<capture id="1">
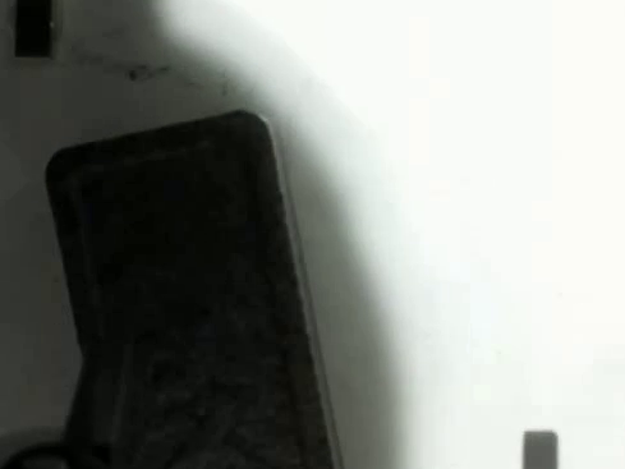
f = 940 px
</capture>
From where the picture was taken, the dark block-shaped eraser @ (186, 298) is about 0.21 m away.
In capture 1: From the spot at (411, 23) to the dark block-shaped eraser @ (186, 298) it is 0.08 m.
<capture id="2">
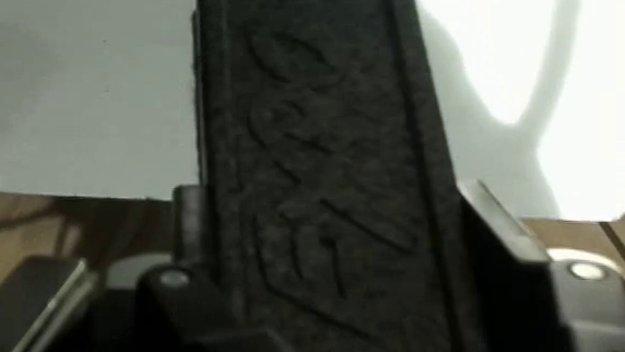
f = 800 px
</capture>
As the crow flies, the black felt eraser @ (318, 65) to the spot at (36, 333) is 0.10 m.
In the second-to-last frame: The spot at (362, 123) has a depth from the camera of 0.23 m.
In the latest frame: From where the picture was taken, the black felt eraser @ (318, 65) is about 0.18 m away.
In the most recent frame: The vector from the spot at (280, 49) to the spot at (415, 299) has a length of 0.06 m.
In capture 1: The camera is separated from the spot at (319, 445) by 0.21 m.
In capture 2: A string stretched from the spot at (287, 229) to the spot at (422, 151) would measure 0.03 m.
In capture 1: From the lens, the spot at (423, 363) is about 0.23 m away.
